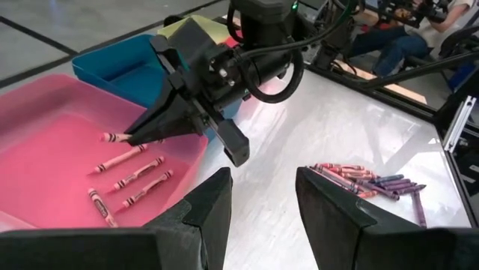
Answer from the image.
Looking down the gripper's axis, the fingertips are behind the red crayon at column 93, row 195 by 15.6 centimeters.
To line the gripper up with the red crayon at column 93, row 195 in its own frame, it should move 19.2 centimeters left and 11.2 centimeters down.
